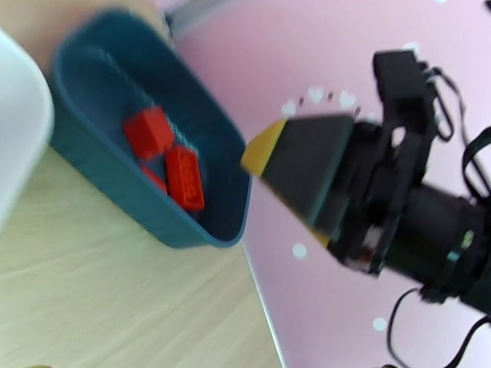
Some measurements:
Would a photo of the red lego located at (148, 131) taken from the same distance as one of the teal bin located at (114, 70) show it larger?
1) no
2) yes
1)
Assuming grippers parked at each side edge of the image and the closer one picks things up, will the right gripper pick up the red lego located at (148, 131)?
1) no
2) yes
1)
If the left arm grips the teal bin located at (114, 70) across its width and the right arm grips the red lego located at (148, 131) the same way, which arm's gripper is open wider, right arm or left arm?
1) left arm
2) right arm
1)
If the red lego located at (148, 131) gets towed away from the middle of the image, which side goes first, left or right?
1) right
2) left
2)
